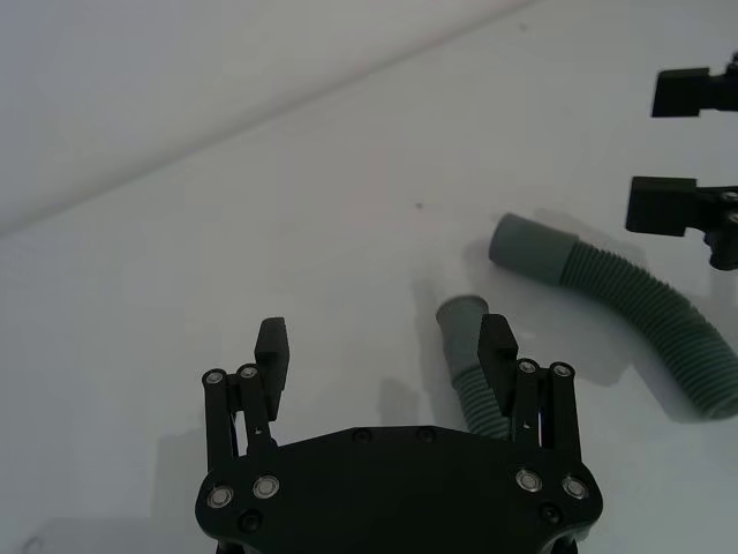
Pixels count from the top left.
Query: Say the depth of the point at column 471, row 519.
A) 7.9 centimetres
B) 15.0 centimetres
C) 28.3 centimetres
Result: A) 7.9 centimetres
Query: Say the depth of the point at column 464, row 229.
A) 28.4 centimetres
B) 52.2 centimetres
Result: A) 28.4 centimetres
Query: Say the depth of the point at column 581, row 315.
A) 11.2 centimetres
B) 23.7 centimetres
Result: B) 23.7 centimetres
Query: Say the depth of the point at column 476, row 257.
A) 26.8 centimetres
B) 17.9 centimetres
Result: A) 26.8 centimetres
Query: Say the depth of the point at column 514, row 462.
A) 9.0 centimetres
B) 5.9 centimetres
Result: A) 9.0 centimetres
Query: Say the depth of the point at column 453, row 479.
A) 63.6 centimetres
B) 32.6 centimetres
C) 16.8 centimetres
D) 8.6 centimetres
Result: D) 8.6 centimetres
